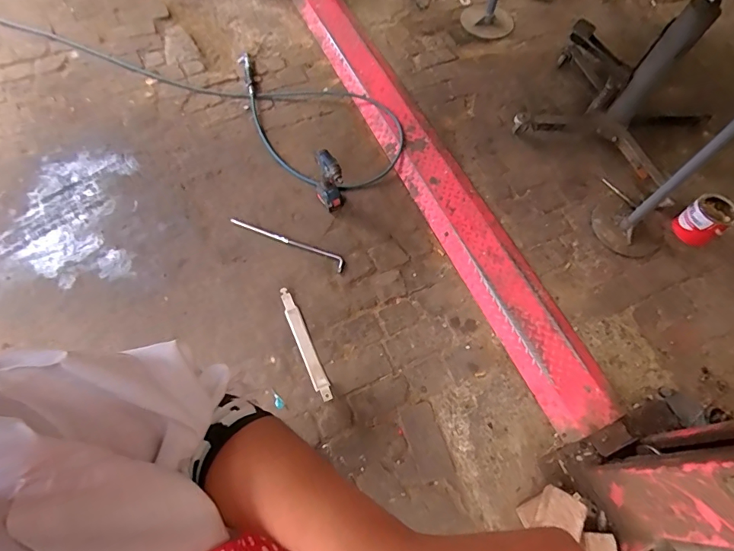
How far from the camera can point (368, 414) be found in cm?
145.9

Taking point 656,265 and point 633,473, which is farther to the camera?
point 656,265

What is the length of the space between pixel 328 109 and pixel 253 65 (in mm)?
445

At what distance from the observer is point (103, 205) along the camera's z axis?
1700 mm

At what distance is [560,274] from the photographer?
5.603 ft

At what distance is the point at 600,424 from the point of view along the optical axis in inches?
55.17

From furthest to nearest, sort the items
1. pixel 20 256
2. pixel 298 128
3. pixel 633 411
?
pixel 298 128, pixel 20 256, pixel 633 411

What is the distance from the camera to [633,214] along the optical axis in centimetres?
172.5

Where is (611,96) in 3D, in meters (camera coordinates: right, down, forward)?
(1.080, -0.791, 1.901)

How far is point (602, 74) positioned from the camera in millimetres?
2096

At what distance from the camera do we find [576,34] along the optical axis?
177.2 centimetres

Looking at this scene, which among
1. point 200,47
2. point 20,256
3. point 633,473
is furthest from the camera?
point 200,47

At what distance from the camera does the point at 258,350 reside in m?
1.518

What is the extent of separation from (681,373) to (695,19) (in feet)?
4.146

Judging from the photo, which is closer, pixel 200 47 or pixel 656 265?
pixel 656 265

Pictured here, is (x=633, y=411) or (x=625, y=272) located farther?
(x=625, y=272)

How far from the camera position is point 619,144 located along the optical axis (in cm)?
191.1

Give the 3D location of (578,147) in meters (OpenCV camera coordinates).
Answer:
(0.952, -0.578, 1.941)

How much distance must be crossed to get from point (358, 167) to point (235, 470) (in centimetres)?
170.3

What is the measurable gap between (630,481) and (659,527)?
4.47 inches

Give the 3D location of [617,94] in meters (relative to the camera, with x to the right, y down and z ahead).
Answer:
(1.097, -0.793, 1.890)

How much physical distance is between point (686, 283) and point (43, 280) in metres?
2.428

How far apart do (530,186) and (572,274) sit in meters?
0.431
